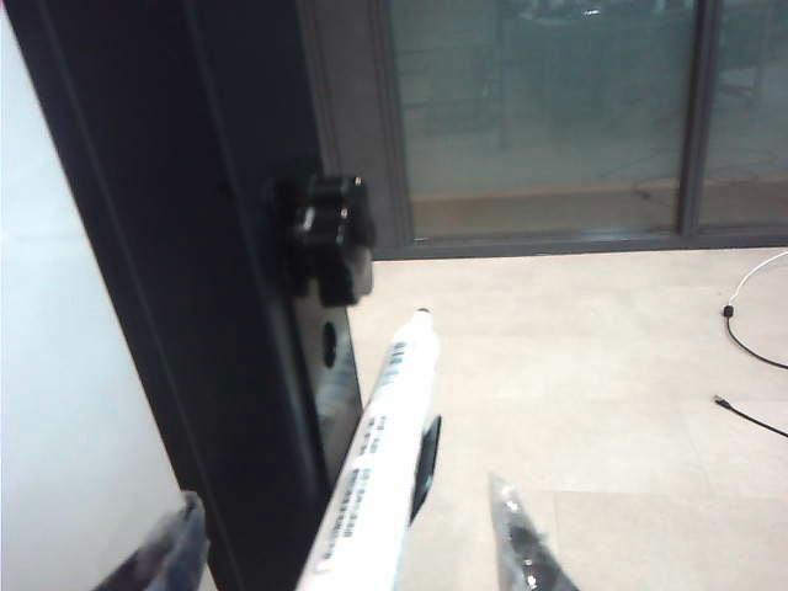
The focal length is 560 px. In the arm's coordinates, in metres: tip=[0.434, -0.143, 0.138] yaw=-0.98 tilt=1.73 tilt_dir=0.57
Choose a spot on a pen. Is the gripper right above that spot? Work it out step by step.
Pen: pixel (383, 468)
Going straight down, the gripper lands at: (348, 512)
Error right in the picture ≈ 0.006 m
Error up in the picture ≈ 0.011 m
Picture right, in the arm's axes = (cos(yaw), sin(yaw)) = (cos(-0.98), sin(-0.98)) = (0.557, -0.830)
Picture up, in the arm's axes = (-sin(yaw), cos(yaw)) = (0.830, 0.557)
Move = error right · picture right + error up · picture up = 0.006 · (0.557, -0.830) + 0.011 · (0.830, 0.557) = (0.012, 0.001) m
Target = tip + move = (0.434, -0.143) + (0.012, 0.001) = (0.446, -0.142) m
Distance to move = √(0.012² + 0.001²) = 0.012 m
Lined up (within 0.02 m)? 0.012 < 0.02, so yes
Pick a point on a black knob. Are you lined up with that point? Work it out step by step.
Black knob: pixel (326, 235)
Going straight down, the gripper lands at: (348, 512)
Error right in the picture ≈ 0.002 m
Error up in the picture ≈ 0.008 m
Picture right, in the arm's axes = (cos(yaw), sin(yaw)) = (cos(-0.98), sin(-0.98)) = (0.557, -0.830)
Picture up, in the arm's axes = (-sin(yaw), cos(yaw)) = (0.830, 0.557)
Move = error right · picture right + error up · picture up = 0.002 · (0.557, -0.830) + 0.008 · (0.830, 0.557) = (0.008, 0.003) m
Target = tip + move = (0.434, -0.143) + (0.008, 0.003) = (0.442, -0.140) m
Distance to move = √(0.008² + 0.003²) = 0.009 m
Lined up (within 0.02 m)? 0.009 < 0.02, so yes
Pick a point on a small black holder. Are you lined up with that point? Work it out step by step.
Small black holder: pixel (427, 468)
Going straight down, the gripper lands at: (348, 512)
Error right in the picture ≈ 0.014 m
Error up in the picture ≈ 0.015 m
Picture right, in the arm's axes = (cos(yaw), sin(yaw)) = (cos(-0.98), sin(-0.98)) = (0.557, -0.830)
Picture up, in the arm's axes = (-sin(yaw), cos(yaw)) = (0.830, 0.557)
Move = error right · picture right + error up · picture up = 0.014 · (0.557, -0.830) + 0.015 · (0.830, 0.557) = (0.020, -0.003) m
Target = tip + move = (0.434, -0.143) + (0.020, -0.003) = (0.454, -0.146) m
Distance to move = √(0.020² + (-0.003)²) = 0.02022 m
Lined up (within 0.02 m)? 0.02022 ≥ 0.02, so no
